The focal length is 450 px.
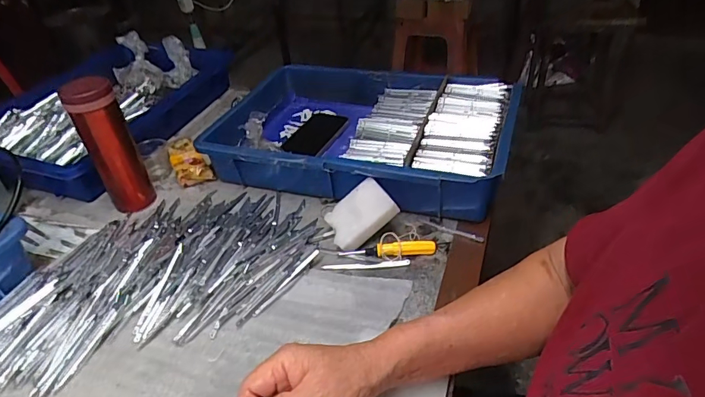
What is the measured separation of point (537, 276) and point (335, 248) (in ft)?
0.81

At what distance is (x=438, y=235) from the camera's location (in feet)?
1.82

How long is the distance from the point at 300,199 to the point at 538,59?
4.084 feet

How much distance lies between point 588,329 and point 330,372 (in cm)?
17.4

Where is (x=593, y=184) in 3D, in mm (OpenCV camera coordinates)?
(823, -48, 1544)

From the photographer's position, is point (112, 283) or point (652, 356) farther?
point (112, 283)

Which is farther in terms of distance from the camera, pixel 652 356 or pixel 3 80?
pixel 3 80

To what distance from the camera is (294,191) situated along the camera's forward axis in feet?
2.11

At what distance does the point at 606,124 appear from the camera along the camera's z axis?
1.52 m

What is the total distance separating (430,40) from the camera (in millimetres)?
1484

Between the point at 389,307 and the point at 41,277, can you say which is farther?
the point at 41,277

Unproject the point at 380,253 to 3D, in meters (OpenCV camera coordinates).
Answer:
(0.033, 0.065, 0.534)

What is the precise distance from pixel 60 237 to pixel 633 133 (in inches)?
65.17

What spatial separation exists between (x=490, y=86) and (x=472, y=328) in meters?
0.43

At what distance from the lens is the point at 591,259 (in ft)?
0.99

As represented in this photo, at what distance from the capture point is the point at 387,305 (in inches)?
18.59

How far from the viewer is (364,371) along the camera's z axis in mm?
334

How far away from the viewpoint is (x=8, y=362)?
0.45 m

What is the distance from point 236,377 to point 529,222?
1127mm

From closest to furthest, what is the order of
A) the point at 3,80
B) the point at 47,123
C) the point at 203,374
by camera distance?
1. the point at 203,374
2. the point at 47,123
3. the point at 3,80

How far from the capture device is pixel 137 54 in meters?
0.88

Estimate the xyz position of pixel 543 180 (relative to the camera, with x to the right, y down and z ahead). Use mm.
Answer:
(646, -59, 1527)

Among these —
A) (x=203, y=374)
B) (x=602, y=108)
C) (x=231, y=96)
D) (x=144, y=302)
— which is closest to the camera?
(x=203, y=374)
